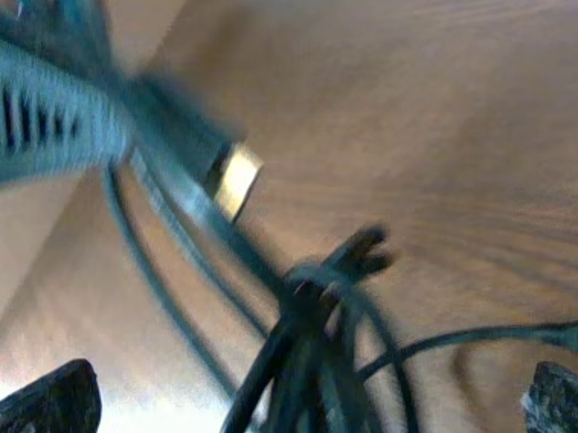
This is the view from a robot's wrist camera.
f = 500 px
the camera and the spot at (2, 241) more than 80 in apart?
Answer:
No.
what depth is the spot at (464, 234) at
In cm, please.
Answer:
Close to 26.3 cm.
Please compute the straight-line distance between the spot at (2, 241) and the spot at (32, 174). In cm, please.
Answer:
Close to 73.7 cm.
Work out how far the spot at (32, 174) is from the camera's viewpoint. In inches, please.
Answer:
That's 6.2 in.
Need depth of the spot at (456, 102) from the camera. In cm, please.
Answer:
I'd estimate 31.0 cm.
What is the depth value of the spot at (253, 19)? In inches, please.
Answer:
I'd say 24.7 in.
